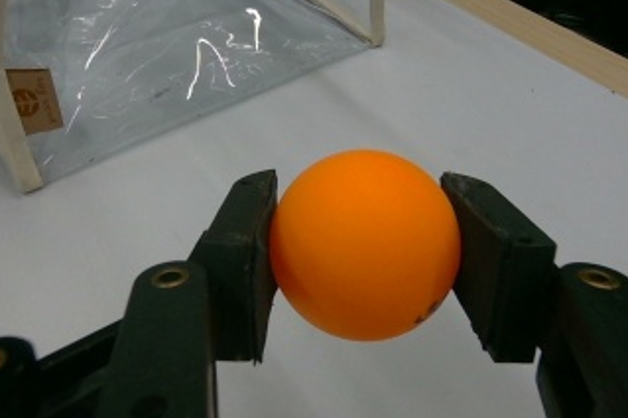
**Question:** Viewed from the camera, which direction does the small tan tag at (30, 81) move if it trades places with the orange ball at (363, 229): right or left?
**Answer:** Right

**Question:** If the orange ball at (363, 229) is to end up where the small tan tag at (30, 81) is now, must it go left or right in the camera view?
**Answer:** Left

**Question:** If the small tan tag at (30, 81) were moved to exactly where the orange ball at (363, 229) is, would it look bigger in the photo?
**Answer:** Yes

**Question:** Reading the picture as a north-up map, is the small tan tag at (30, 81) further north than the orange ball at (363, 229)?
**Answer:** Yes

